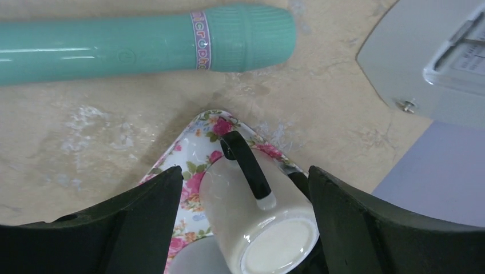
Query: Measure the sideways offset of the floral tray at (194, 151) from the jaws. Measure in cm. A rough figure will do. Format: JSON Count right as positive.
Result: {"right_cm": -5}
Query: Report the depth value at the floral tray. Measure in cm. A rough figure will do. Format: JSON
Result: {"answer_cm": 22}
Query: how far the glossy black handle from gripper fingers
Measure in cm. A rough figure will do. Format: JSON
Result: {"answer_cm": 4}
